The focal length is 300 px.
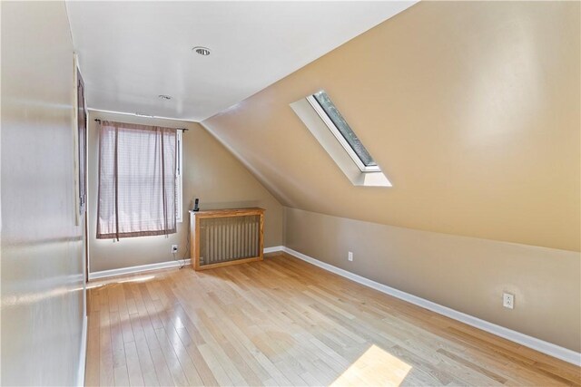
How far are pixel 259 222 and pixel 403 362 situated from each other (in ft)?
10.3

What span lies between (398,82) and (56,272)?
1936mm

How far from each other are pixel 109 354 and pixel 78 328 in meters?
0.48

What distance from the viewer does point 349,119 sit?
2.40 m

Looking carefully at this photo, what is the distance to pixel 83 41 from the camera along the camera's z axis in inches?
73.4

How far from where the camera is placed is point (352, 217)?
157 inches

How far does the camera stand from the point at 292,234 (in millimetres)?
5266

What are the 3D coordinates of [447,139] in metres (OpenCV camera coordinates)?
(1.02, -0.36, 1.98)

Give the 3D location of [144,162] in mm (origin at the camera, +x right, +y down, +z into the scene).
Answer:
(-1986, -421, 4129)

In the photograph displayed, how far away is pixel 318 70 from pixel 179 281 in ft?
10.2

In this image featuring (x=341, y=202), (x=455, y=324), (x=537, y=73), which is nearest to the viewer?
(x=537, y=73)

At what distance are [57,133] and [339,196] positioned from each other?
9.67 feet

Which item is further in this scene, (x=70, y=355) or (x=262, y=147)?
(x=262, y=147)

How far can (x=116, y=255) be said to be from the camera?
161 inches

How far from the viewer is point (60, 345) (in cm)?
111

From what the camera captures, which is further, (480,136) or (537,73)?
(480,136)

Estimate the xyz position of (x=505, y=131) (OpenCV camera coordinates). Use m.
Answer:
(1.22, -0.35, 1.72)

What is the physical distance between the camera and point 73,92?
1716mm

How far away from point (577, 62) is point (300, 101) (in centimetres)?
186

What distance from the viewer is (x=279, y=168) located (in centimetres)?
405

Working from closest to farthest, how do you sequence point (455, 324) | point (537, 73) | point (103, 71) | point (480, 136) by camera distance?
point (537, 73) → point (480, 136) → point (103, 71) → point (455, 324)

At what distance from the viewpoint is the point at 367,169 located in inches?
125
